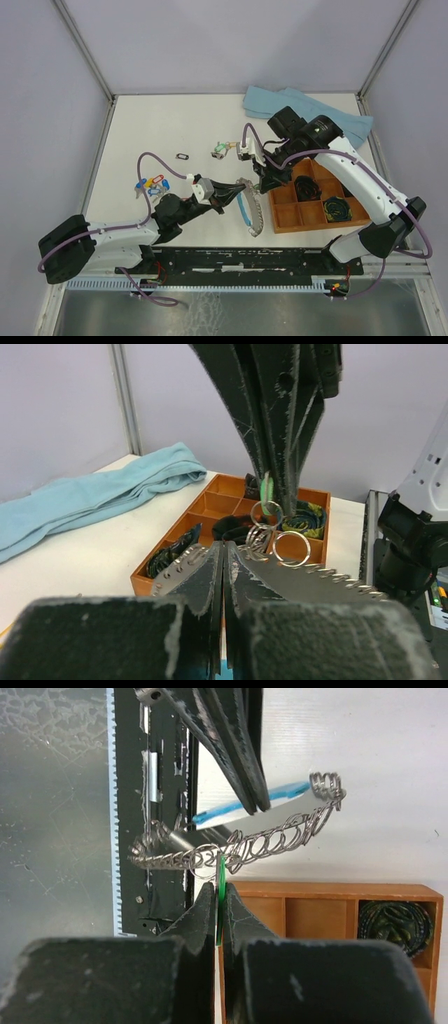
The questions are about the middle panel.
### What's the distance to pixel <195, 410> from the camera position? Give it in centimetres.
The camera is 76.4 cm from pixel <195, 410>.

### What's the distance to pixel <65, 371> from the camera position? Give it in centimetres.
The camera is 65.2 cm from pixel <65, 371>.

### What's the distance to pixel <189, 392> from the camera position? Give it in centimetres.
The camera is 74.6 cm from pixel <189, 392>.

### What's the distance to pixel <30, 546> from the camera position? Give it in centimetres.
The camera is 49.3 cm from pixel <30, 546>.

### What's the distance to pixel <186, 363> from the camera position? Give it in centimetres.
The camera is 70.6 cm from pixel <186, 363>.

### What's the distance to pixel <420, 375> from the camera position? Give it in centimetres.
The camera is 52.9 cm from pixel <420, 375>.

